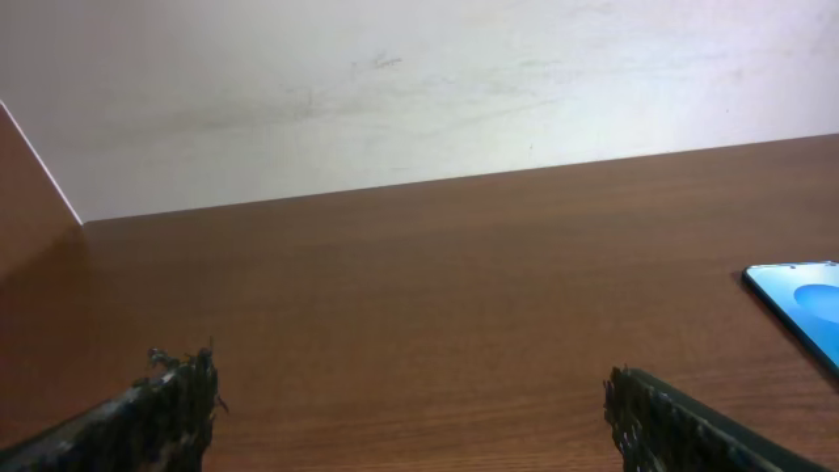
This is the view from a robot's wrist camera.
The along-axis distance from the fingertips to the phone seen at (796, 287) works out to 0.213 meters.
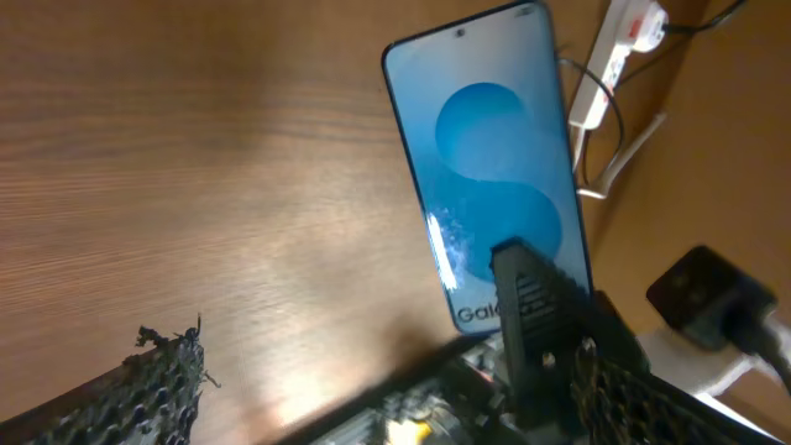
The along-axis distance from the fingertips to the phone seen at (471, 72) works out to 0.116 meters.
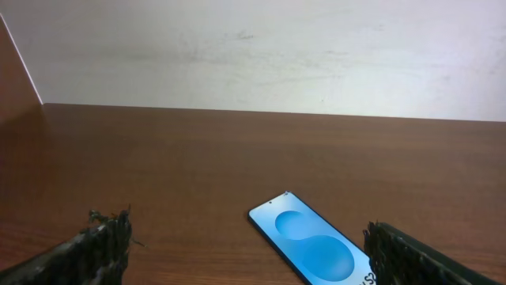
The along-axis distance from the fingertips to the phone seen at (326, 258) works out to 0.120 meters.
